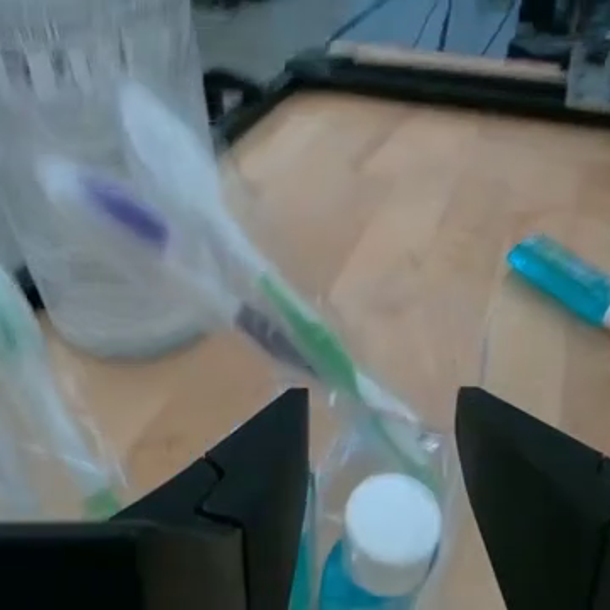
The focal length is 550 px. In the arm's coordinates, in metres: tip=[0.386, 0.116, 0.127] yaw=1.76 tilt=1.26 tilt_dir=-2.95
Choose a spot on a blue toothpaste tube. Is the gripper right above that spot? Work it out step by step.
Blue toothpaste tube: at (388, 519)
Spot straight below the gripper: (374, 499)
Gap right in the picture ≈ 0.003 m
Gap up in the picture ≈ -0.005 m
Picture right, in the arm's axes = (cos(yaw), sin(yaw)) = (cos(1.76), sin(1.76)) = (-0.188, 0.982)
Picture up, in the arm's axes = (-sin(yaw), cos(yaw)) = (-0.982, -0.188)
Move = gap right × picture right + gap up × picture up = 0.003 × (-0.188, 0.982) + (-0.005) × (-0.982, -0.188) = (0.004, 0.004) m
Goal = tip + move = (0.386, 0.116) + (0.004, 0.004) = (0.390, 0.120) m
Length of the move = √(0.004² + 0.004²) = 0.006 m
Lined up (within 0.02 m)? 0.006 < 0.02, so yes
